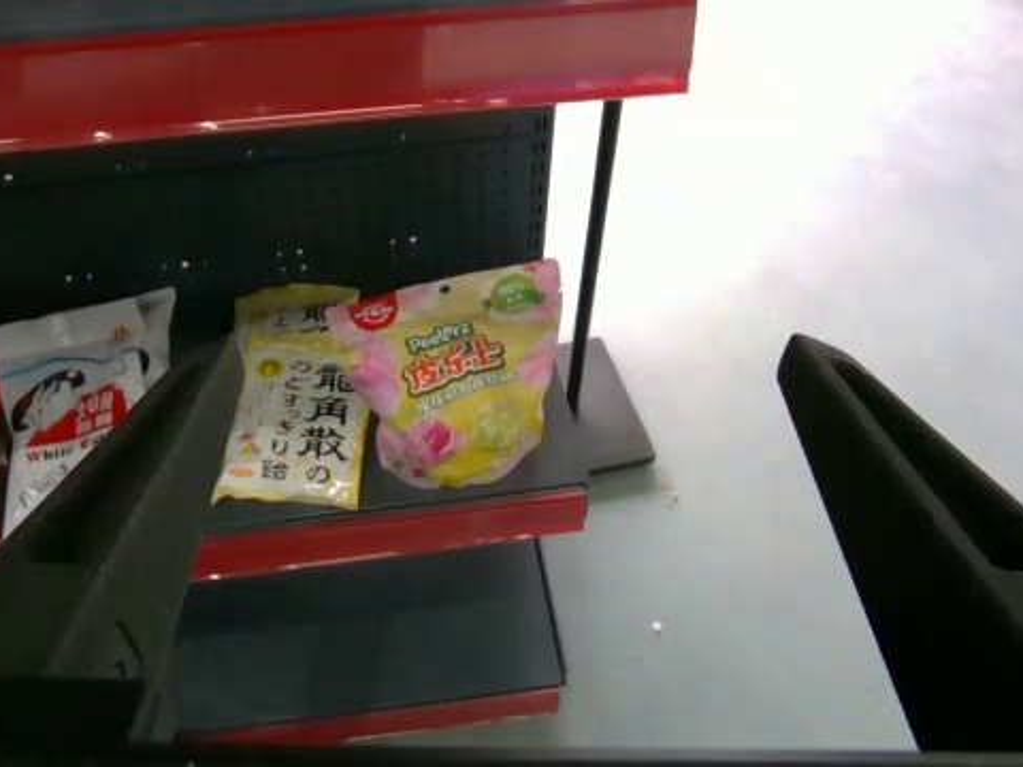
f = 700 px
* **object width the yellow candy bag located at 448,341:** 15.1 cm
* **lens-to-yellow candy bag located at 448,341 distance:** 53.1 cm
